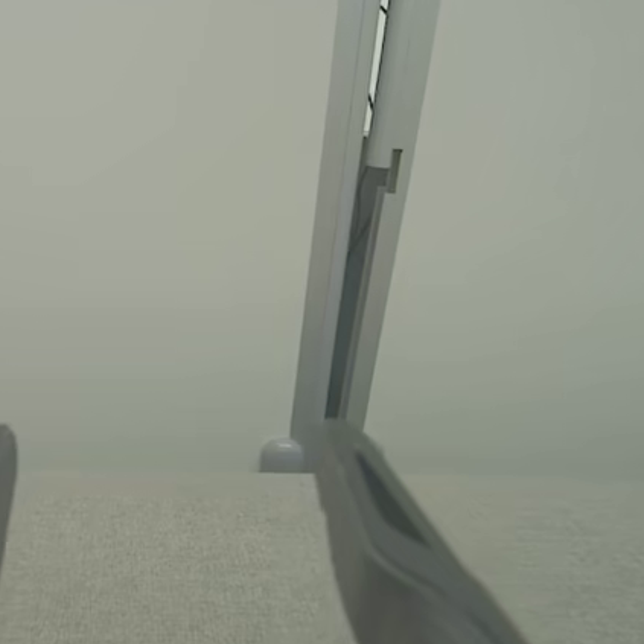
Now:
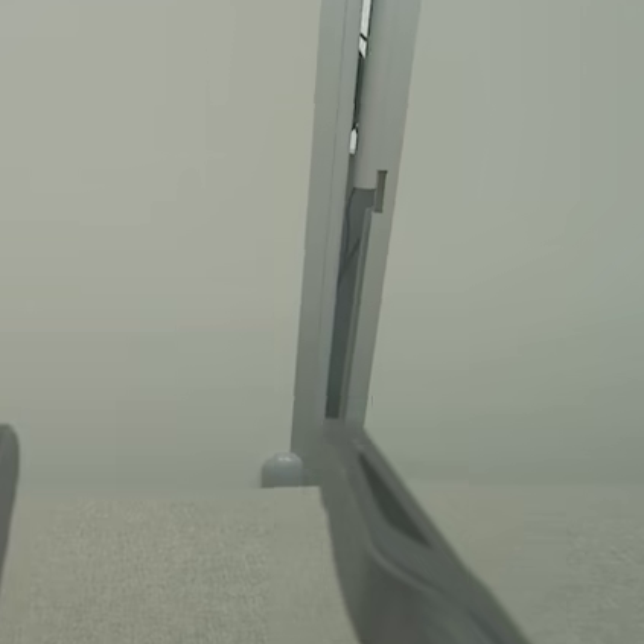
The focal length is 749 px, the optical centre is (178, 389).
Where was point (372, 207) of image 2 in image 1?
[384, 187]
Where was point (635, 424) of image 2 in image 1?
[643, 422]
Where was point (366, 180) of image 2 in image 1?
[379, 158]
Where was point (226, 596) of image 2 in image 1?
[223, 586]
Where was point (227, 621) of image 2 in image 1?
[224, 614]
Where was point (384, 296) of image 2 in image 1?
[392, 281]
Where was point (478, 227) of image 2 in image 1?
[493, 214]
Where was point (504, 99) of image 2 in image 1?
[526, 81]
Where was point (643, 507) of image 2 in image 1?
out of view
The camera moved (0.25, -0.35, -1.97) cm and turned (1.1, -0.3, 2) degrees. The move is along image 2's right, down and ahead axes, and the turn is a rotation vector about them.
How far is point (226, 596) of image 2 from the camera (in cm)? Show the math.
Same point in image 1: (223, 586)
Lens distortion: small
Corrected for the turn = (223, 586) rotated by (-1.1, 0.3, -2) degrees = (234, 600)
Shift in x = 234 - 226 = 8 px, too small to triangulate
Estimated depth: about 33.0 cm
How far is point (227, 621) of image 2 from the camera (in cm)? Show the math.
Same point in image 1: (224, 614)
Lens distortion: small
Corrected for the turn = (224, 614) rotated by (-1.1, 0.3, -2) degrees = (236, 628)
Shift in x = 236 - 227 = 9 px, too small to triangulate
Estimated depth: about 31.1 cm
